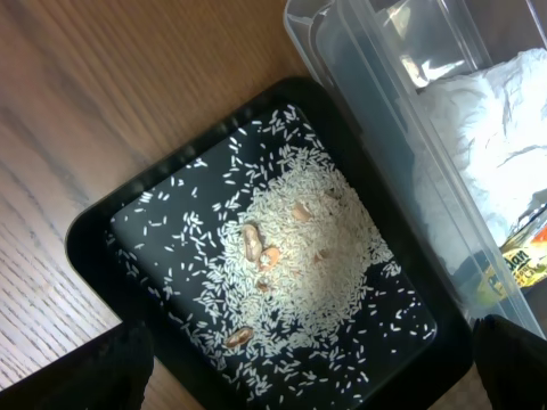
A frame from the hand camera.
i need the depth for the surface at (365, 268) 30.0 centimetres.
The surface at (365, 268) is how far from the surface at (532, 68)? 19.1 centimetres.
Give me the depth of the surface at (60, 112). 25.1 centimetres.
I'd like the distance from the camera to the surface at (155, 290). 27.2 centimetres.
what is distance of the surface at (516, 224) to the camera 28.8 centimetres.
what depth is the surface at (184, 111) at 26.3 centimetres.
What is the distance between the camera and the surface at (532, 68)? 24.0 centimetres.
